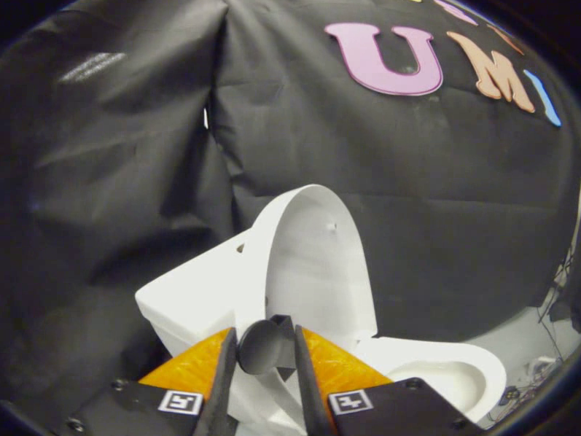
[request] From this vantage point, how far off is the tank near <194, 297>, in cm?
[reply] Approx. 20.2cm.
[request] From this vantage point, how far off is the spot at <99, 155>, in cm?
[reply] Approx. 28.9cm.
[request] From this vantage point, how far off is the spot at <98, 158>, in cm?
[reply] Approx. 28.6cm.
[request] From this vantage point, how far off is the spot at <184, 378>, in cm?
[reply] Approx. 7.0cm.
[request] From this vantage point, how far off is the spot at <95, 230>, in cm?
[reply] Approx. 26.3cm.
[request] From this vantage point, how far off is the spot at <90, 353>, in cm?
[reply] Approx. 18.9cm.
